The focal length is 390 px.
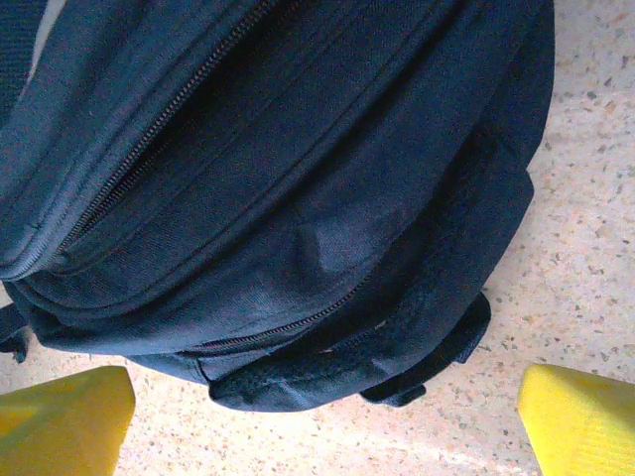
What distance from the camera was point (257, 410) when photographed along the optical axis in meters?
0.159

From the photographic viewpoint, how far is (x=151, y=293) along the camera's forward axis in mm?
146

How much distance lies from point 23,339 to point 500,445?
0.344 meters

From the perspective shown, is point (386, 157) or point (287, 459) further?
point (287, 459)

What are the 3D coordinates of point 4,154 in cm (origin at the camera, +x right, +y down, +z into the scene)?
(-11.5, -3.2, 14.0)

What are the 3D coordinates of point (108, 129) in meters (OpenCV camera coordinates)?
(-0.065, -0.035, 0.119)

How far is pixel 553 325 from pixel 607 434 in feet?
0.354

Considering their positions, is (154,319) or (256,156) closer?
(256,156)

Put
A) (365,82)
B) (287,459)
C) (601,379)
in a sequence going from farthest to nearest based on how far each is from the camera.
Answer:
(287,459)
(365,82)
(601,379)

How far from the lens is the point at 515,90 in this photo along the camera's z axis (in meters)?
0.137

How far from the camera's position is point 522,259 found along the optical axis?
6.55 inches

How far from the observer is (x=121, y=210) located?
13.8 cm

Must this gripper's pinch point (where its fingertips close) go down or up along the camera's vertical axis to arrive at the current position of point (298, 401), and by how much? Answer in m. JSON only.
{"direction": "down", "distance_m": 0.027}

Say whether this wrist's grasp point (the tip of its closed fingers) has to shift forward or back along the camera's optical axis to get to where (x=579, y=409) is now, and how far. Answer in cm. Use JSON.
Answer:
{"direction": "back", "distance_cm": 2.0}

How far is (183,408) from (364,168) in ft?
0.674

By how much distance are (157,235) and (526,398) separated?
4.85 inches

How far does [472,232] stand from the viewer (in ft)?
0.424

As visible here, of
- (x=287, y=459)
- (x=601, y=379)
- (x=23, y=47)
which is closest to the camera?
(x=601, y=379)

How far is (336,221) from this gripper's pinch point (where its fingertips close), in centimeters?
4.9

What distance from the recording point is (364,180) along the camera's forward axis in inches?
4.59

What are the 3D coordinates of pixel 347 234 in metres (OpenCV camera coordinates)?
(0.009, -0.002, 0.119)

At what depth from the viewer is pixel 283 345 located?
5.89 inches

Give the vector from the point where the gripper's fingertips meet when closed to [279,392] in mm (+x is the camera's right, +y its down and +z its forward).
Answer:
(-17, 24, 58)

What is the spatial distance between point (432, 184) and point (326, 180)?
3.2 cm

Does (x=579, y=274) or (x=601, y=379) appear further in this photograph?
(x=579, y=274)

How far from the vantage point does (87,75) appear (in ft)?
0.409

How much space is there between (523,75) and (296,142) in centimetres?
8.8
